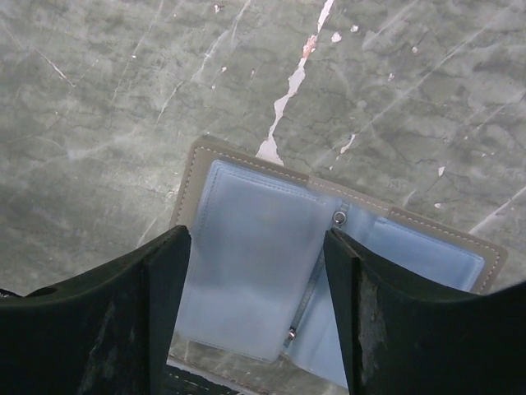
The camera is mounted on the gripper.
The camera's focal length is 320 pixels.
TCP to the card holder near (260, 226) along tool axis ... 1 cm.
